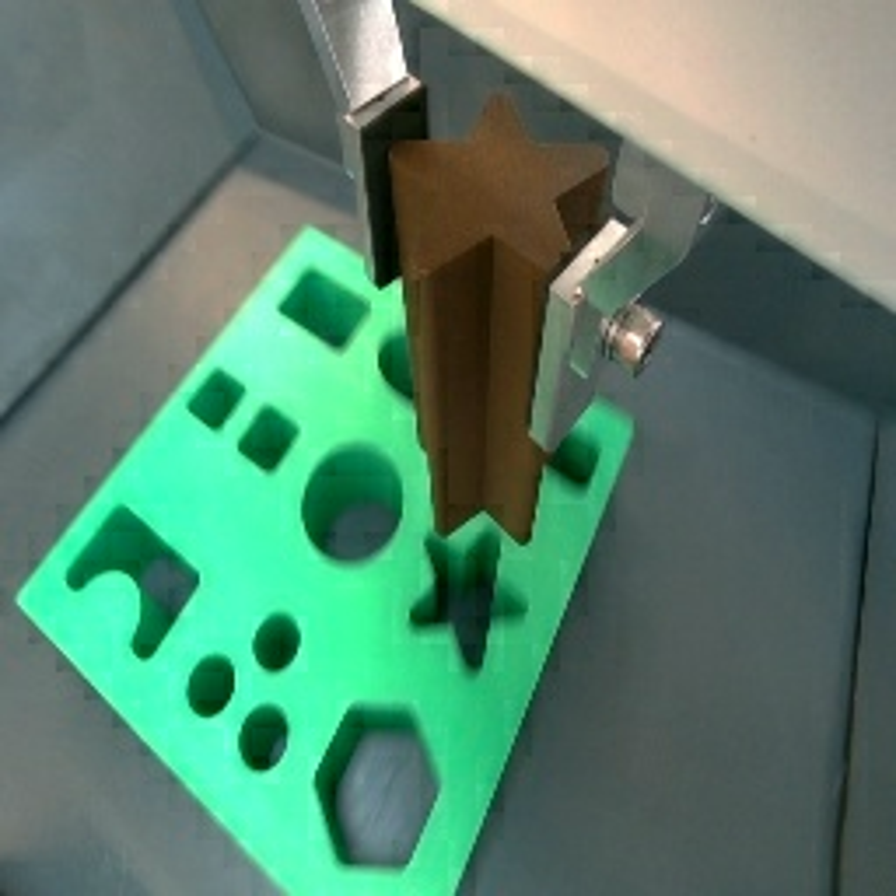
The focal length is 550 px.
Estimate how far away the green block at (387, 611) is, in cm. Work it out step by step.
Physical size ≈ 22.9 cm
Endpoints: (129, 456), (530, 698)
Size in pixels = √((530 − 129)² + (698 − 456)²) = 468 px
Depth = focal length × physical size / size in pixels = 550 × 22.9 / 468 = 26.9 cm
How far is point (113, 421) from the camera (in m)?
0.36
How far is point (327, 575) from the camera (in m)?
0.27
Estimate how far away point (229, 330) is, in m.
0.33
